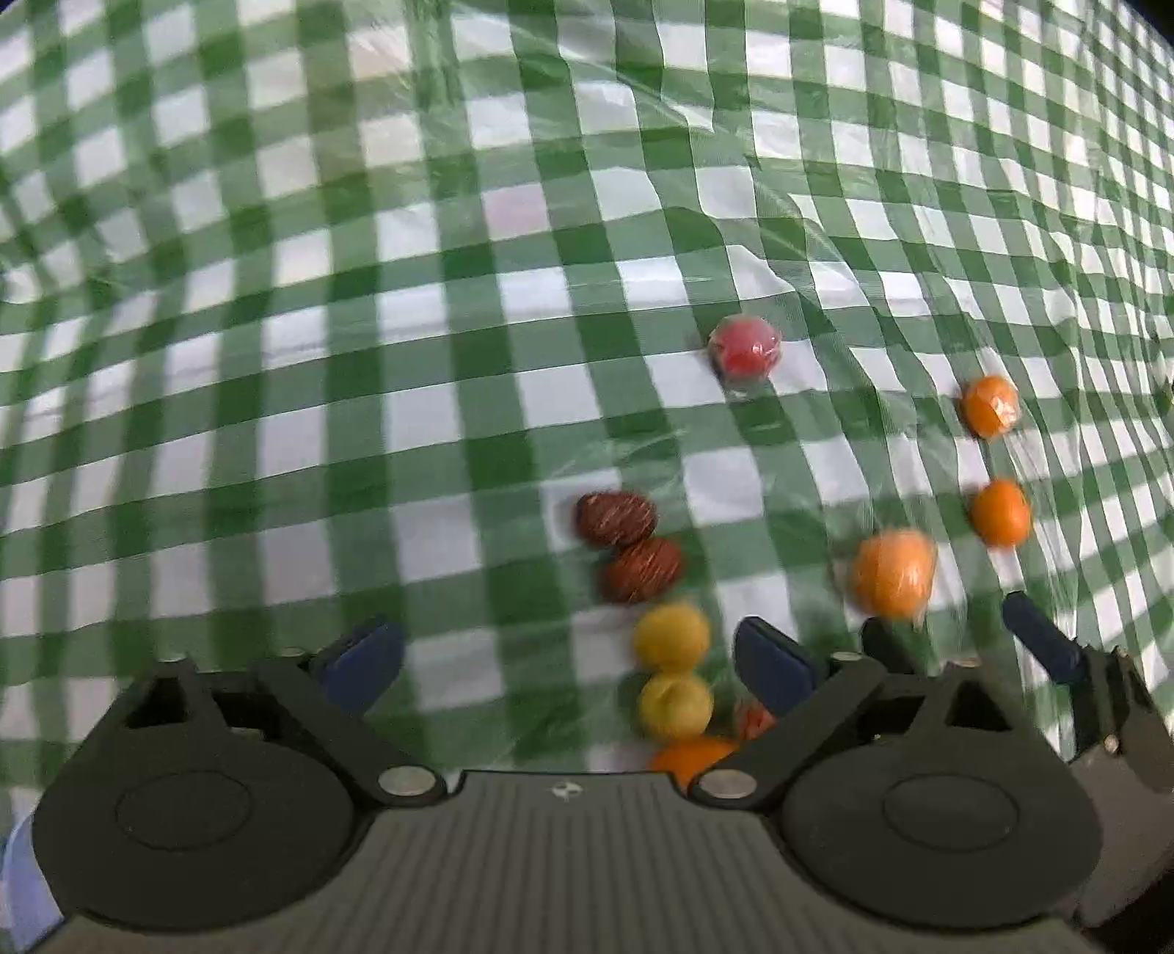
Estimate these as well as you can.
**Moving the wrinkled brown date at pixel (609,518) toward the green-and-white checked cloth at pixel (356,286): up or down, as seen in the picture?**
Up

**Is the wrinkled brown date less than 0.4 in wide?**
No

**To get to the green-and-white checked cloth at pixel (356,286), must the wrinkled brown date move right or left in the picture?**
Left

